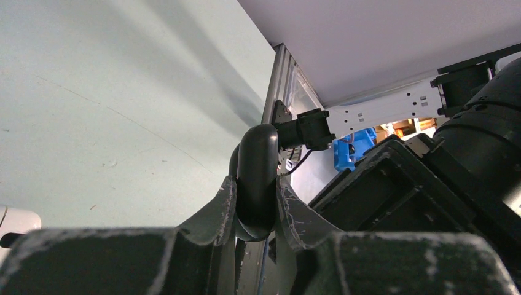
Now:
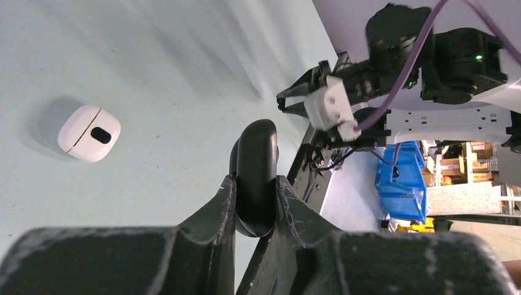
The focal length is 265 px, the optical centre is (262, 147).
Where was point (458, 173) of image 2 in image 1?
[407, 124]
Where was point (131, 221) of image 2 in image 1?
out of view
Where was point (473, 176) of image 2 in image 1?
[420, 124]
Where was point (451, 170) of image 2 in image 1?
[401, 124]
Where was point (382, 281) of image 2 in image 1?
on the gripper
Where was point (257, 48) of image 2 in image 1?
[186, 69]
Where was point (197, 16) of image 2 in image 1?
[106, 55]
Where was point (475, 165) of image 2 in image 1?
hidden
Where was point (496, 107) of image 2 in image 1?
[425, 89]
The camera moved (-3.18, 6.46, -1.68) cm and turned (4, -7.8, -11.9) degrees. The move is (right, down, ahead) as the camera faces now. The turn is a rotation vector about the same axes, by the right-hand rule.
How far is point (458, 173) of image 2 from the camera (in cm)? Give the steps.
Match in image 1: (407, 124)
Lens distortion: small
Corrected for the turn = (407, 124) rotated by (-4, 7.8, 11.9) degrees = (458, 178)
Shift in y = 178 - 173 = 5 px, too small to triangulate
Depth ≈ 373.4 cm
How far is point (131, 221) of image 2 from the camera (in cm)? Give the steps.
Match in image 1: out of view, so can't triangulate
Depth ≈ 29.6 cm
